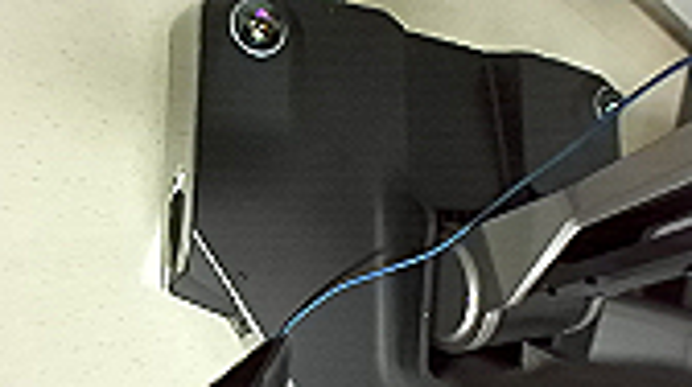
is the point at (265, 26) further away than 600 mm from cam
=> No
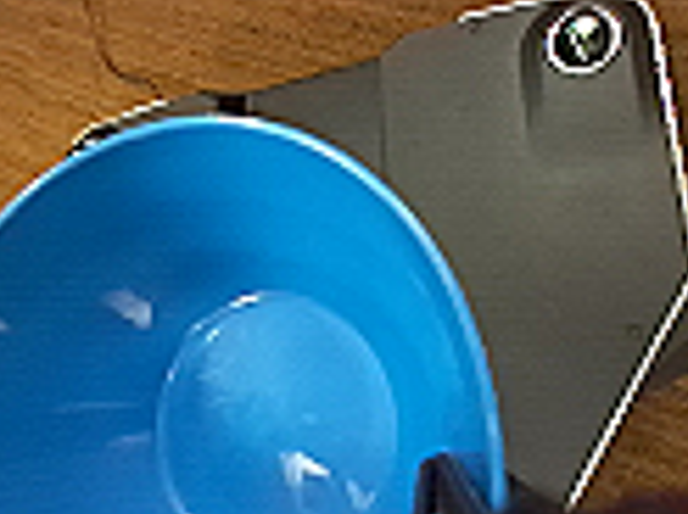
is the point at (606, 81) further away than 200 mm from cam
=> Yes
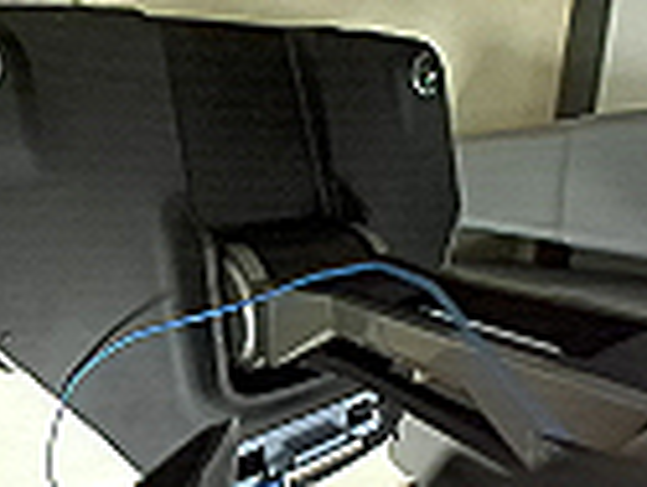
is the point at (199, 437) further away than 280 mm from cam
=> No
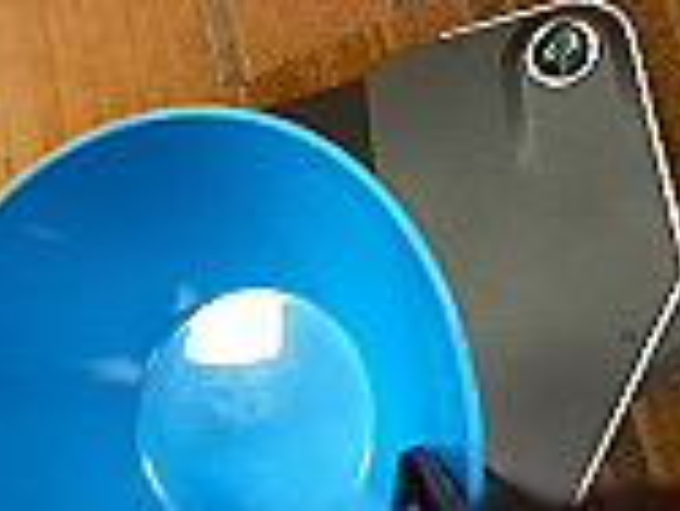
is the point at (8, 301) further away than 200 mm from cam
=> No
